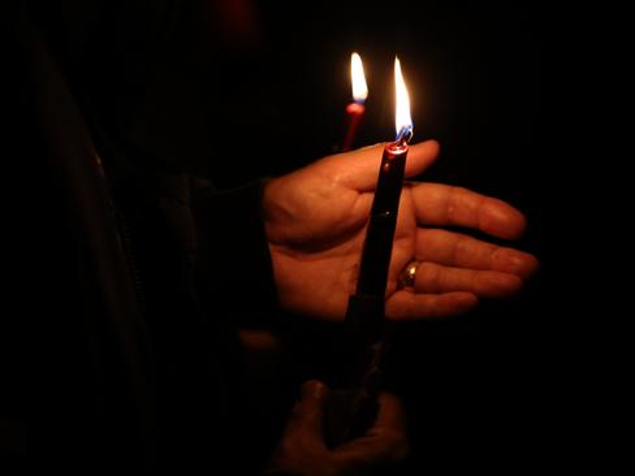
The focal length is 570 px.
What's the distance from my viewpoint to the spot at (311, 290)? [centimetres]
52.2
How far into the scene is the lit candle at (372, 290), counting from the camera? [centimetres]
35.4
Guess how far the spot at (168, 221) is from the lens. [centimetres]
40.1
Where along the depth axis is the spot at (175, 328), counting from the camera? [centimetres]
40.2
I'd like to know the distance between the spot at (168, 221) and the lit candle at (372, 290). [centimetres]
15.7
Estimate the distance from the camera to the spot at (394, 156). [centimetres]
34.9
